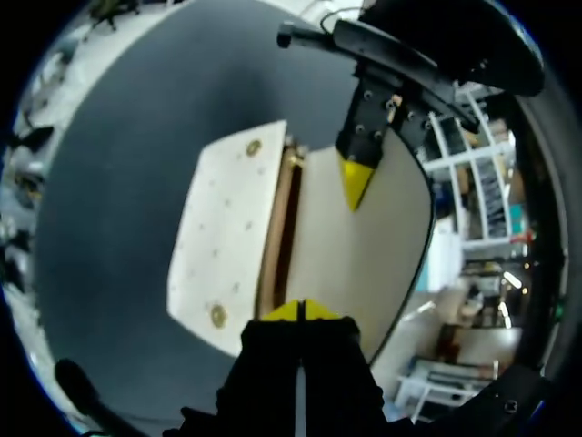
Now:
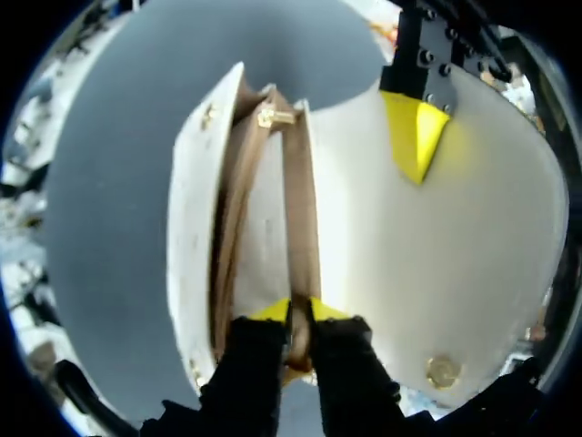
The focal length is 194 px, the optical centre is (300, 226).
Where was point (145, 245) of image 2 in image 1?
[134, 228]
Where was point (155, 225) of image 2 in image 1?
[146, 213]
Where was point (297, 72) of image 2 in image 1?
[288, 113]
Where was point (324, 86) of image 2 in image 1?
[308, 129]
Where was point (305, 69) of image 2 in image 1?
[295, 111]
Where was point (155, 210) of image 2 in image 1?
[149, 201]
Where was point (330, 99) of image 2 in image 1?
[310, 141]
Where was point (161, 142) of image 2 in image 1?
[167, 146]
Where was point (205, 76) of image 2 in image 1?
[213, 99]
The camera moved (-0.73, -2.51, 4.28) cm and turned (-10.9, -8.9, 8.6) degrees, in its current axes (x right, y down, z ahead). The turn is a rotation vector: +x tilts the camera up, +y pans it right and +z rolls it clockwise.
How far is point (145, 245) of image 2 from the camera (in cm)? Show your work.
In image 1: (134, 228)
Lens distortion: too large to triangulate
Depth by eye ≈ 15.8 cm
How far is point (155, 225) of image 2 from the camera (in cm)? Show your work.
In image 1: (146, 213)
Lens distortion: too large to triangulate
Depth by eye ≈ 16.3 cm
